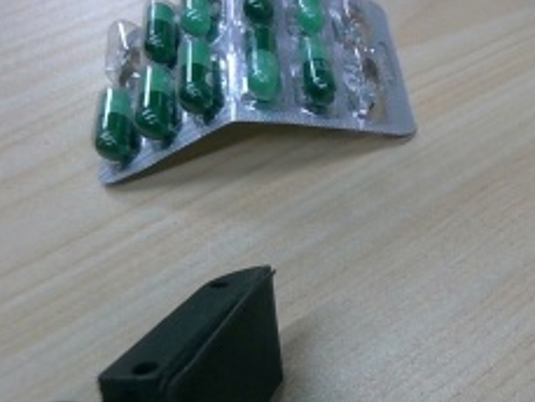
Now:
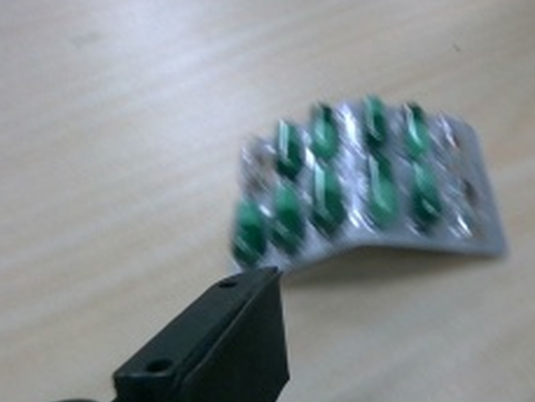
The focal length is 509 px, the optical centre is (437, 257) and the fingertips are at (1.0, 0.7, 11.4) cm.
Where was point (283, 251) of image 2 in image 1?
[157, 142]
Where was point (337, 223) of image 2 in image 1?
[216, 106]
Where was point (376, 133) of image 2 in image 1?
[258, 3]
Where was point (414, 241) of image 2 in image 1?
[306, 122]
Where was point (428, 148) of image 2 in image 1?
[324, 24]
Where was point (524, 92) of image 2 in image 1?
out of view
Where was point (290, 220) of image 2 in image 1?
[161, 107]
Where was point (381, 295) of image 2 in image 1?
[271, 183]
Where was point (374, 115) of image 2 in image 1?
out of view
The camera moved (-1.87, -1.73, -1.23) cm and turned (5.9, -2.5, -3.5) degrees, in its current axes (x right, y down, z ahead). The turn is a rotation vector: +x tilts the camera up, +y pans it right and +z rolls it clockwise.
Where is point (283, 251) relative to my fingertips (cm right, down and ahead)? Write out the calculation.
In image 1: (157, 142)
Lens distortion: small
With the camera's turn undone = (157, 142) rotated by (-5.9, 2.5, 3.5) degrees = (196, 182)
Parallax in x = 196 - 283 = -87 px
Pixels from centre = 196 - 437 = -241 px
Depth = (focal length × move right - pixels from centre × move ahead) / parallax = (509 × (-1.87) - (-241) × (-1.23)) / (-87) = (-951.83 - 296.43) / (-87) = -1248.26 / (-87) = 14.3 cm
Right of the camera = (x - centre x) × depth / focal length = (283 - 437) × 14.3 / 509 = -4.3 cm
Down from the camera = (y - centre y) × depth / focal length = (251 - 257) × 14.3 / 509 = -0.2 cm
From the fingertips = (right, down, depth) - fingertips = (-4.3, -0.2, 14.3) - (1.0, 0.7, 11.4) = (-5.3, -0.9, 2.9) cm
Would closing now pinch that exact spot? no
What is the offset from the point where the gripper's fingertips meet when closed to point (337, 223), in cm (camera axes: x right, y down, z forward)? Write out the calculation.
In image 1: (216, 106)
Lens distortion: small
With the camera's turn undone = (216, 106) rotated by (-5.9, 2.5, 3.5) degrees = (255, 152)
Parallax in x = 255 - 337 = -82 px
Pixels from centre = 255 - 437 = -182 px
Depth = (focal length × move right - pixels from centre × move ahead) / parallax = (509 × (-1.87) - (-182) × (-1.23)) / (-82) = (-951.83 - 223.86) / (-82) = -1175.69 / (-82) = 14.3 cm
Right of the camera = (x - centre x) × depth / focal length = (337 - 437) × 14.3 / 509 = -2.8 cm
Down from the camera = (y - centre y) × depth / focal length = (223 - 257) × 14.3 / 509 = -1.0 cm
From the fingertips = (right, down, depth) - fingertips = (-2.8, -1.0, 14.3) - (1.0, 0.7, 11.4) = (-3.8, -1.7, 2.9) cm
Would closing now pinch that exact spot? no
